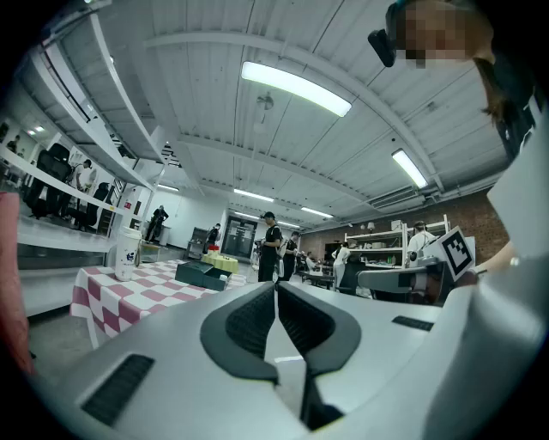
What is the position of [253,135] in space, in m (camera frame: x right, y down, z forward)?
(-0.382, -1.534, 2.115)

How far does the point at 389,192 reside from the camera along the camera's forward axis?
2.76m

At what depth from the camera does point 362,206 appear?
3808mm

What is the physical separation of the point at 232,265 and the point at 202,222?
2820mm

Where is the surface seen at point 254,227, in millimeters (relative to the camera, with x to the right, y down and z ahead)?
(-707, 289, 4520)

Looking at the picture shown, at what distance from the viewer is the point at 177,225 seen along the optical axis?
12.740ft

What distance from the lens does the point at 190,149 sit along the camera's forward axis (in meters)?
2.58

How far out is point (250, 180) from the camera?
372.4 centimetres

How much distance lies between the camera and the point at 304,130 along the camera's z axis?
6.035 ft

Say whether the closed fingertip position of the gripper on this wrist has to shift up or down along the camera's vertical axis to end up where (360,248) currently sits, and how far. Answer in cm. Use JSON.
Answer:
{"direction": "down", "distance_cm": 85.1}

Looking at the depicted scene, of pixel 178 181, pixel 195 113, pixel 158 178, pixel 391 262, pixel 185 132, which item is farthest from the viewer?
pixel 178 181

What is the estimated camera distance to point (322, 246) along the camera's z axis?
4.84 meters

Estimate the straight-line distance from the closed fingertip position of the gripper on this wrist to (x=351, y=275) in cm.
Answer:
223.4

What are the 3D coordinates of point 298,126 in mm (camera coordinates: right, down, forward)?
(393, -1478, 1797)

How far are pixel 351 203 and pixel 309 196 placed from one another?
1.45 m

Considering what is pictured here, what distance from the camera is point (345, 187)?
3.12 m

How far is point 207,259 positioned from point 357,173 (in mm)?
3463

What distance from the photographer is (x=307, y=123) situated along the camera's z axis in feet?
5.59

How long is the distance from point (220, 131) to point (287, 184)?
2.21 m

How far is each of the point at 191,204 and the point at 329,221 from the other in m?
5.17

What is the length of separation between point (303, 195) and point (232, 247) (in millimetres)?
2966

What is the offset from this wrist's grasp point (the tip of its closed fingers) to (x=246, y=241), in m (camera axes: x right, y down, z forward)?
(-0.968, 0.736, 4.272)

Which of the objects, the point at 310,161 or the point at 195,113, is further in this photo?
the point at 310,161

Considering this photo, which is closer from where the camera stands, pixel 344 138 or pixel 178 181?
pixel 344 138

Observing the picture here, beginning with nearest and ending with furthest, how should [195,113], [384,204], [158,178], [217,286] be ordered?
1. [217,286]
2. [158,178]
3. [195,113]
4. [384,204]

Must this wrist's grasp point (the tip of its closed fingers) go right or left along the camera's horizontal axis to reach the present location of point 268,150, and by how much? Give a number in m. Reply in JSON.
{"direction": "left", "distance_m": 0.118}
